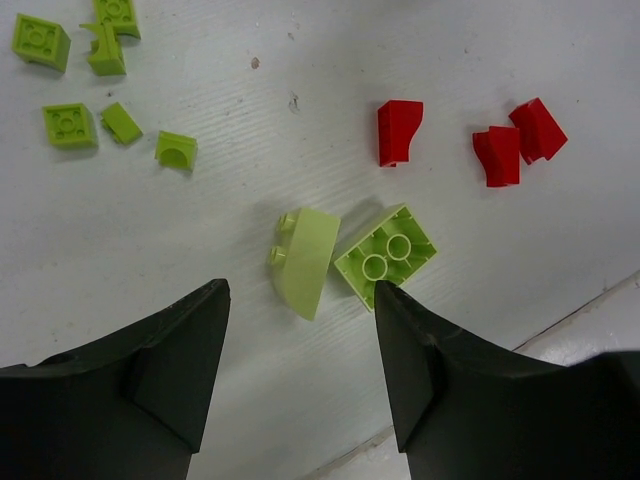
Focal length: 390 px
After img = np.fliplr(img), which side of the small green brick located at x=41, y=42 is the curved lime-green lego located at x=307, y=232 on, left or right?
left

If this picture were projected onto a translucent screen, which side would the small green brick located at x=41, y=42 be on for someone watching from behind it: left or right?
right

